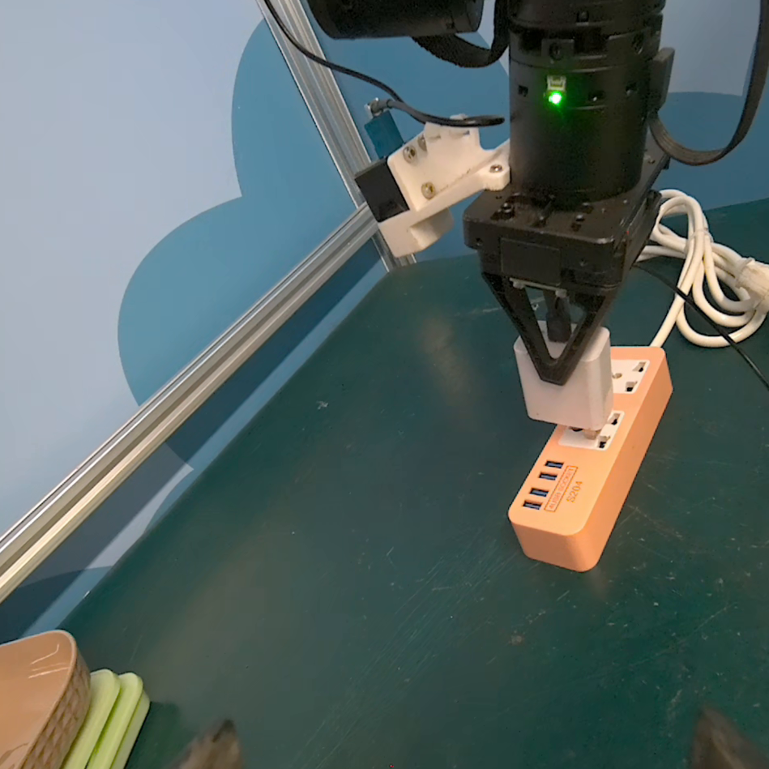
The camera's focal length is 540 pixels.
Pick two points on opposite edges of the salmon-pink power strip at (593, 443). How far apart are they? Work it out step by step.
Actual span ~ 15.0 cm
Endpoints: (542, 560), (637, 346)
Apparent span = sqrt((637 - 542)**2 + (560 - 346)**2) = 234 px
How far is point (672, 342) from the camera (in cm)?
40.3
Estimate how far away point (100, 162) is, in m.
0.493
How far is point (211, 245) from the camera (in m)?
0.580
